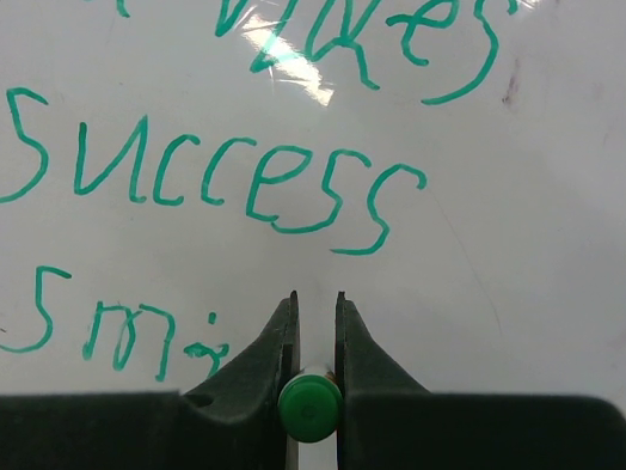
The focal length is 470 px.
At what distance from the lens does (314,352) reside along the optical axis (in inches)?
8.01

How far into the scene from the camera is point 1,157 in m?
0.190

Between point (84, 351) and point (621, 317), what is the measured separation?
234 millimetres

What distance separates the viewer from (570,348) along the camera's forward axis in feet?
0.630

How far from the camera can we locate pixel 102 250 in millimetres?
198

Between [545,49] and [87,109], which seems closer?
[545,49]

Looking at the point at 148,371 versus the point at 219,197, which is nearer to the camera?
the point at 219,197

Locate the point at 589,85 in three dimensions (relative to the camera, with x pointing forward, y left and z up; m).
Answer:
(0.162, -0.099, 0.053)

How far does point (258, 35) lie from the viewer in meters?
0.167

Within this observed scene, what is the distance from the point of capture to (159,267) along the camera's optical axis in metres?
0.198

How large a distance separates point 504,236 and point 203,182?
120 millimetres

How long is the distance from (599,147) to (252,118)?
5.08 inches

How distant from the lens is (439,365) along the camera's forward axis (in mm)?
200

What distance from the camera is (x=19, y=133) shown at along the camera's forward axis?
18.7 centimetres

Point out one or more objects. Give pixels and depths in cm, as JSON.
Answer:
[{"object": "green marker", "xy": [310, 406], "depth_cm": 7.6}]

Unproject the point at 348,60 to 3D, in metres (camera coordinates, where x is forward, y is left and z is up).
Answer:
(0.167, -0.013, 0.062)

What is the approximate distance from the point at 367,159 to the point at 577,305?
106 millimetres

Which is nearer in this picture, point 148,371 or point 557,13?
point 557,13
